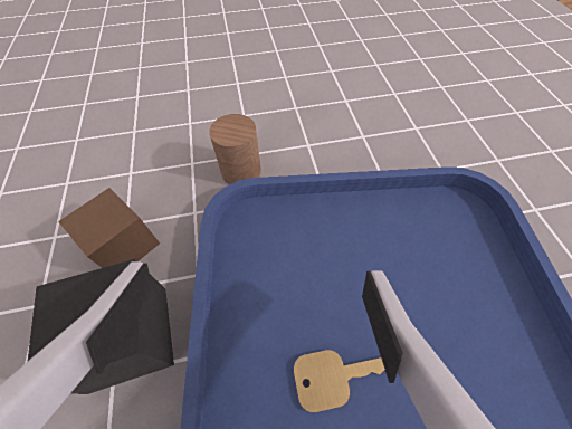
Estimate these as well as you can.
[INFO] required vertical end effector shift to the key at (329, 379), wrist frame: down: 6 centimeters
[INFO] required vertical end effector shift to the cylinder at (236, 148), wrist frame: up: 4 centimeters
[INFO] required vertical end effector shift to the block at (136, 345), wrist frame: down: 2 centimeters
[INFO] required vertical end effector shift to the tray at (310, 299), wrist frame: down: 4 centimeters
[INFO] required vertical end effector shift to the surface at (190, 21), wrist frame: up: 13 centimeters
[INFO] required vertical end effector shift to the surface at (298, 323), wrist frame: down: 4 centimeters
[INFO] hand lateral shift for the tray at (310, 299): right: 3 centimeters
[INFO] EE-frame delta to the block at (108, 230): left: 9 centimeters, up: 0 centimeters, forward: 4 centimeters
